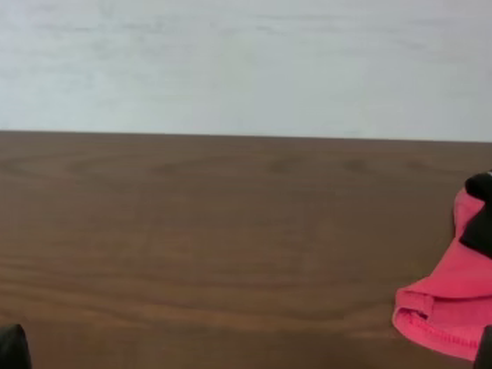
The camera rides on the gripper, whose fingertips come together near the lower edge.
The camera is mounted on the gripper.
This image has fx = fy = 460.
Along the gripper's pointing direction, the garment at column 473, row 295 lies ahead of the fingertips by 7.9 in.
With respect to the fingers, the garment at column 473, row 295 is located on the right.
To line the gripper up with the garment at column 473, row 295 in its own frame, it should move 6.4 in to the right and 5.2 in down.
